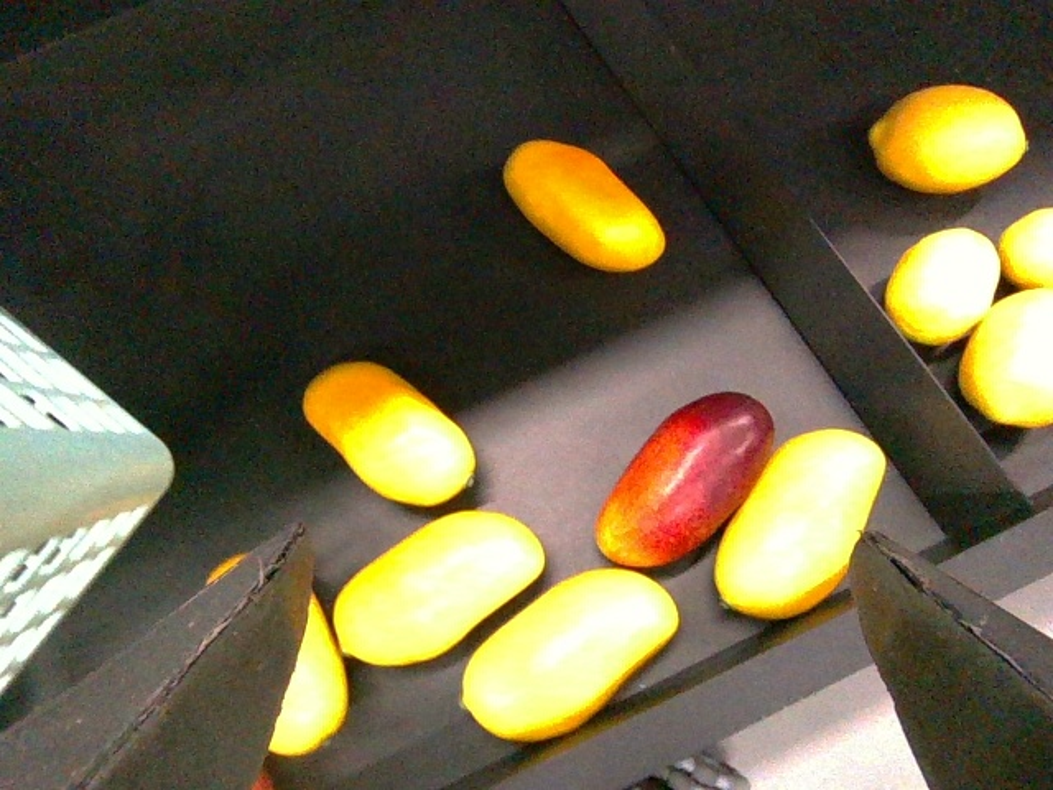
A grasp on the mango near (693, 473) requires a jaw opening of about six centimetres.
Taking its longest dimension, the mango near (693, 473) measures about twelve centimetres.
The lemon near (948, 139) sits forty-two centimetres from the camera.
